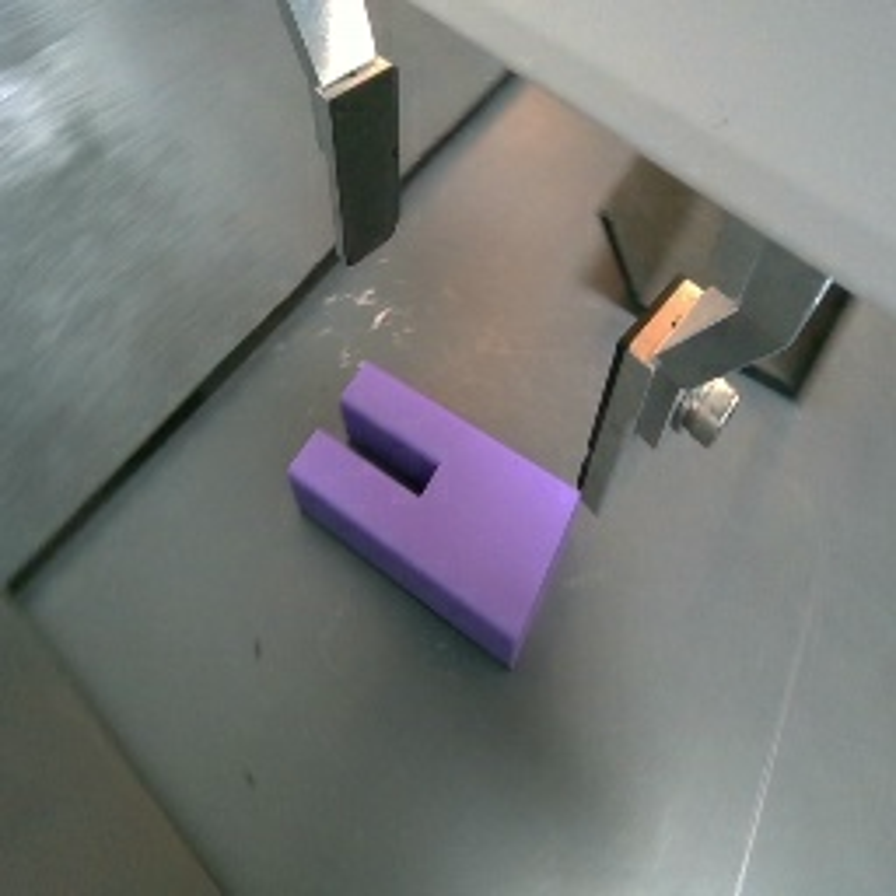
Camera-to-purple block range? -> 19.8 cm
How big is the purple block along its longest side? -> 9.9 cm
